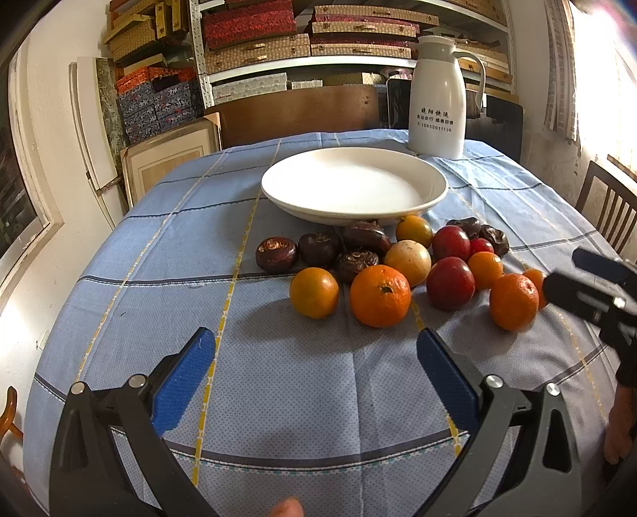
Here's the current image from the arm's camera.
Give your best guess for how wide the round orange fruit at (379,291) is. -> 1.7 in
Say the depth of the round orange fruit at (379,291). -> Roughly 6.1 in from the viewpoint.
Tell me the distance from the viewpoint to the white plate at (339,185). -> 13.6 in, roughly.
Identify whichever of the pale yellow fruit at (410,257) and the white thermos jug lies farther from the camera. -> the white thermos jug
